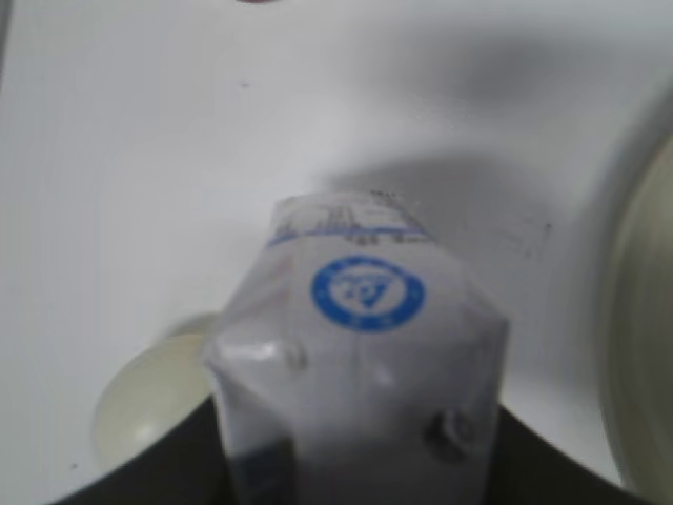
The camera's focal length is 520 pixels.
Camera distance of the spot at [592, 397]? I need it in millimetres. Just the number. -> 164
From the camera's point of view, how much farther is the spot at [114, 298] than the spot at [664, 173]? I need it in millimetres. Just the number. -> 53
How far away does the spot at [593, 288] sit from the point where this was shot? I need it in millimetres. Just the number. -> 160
